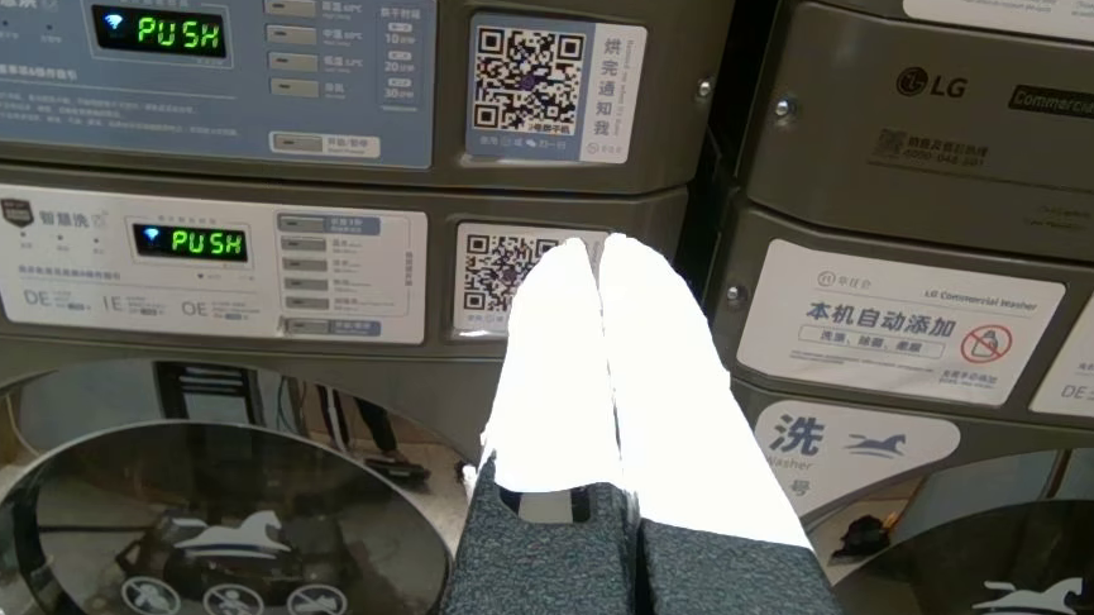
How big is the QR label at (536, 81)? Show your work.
Actual span ≈ 6.3 cm
Opposite edges: (475, 76), (582, 85)
Span in the image = √((582 − 475)² + (85 − 76)²) = 107 px
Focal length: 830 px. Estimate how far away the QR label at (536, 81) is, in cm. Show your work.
Distance from the camera = focal length × actual span ÷ span in the image = 830 × 6.3 ÷ 107 = 48.9 cm
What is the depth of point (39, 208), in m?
0.51
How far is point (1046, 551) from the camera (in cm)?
71.3
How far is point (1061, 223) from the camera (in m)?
0.51
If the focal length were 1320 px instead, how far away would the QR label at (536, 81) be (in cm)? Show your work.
Distance from the camera = focal length × actual span ÷ span in the image = 1320 × 6.3 ÷ 107 = 77.7 cm
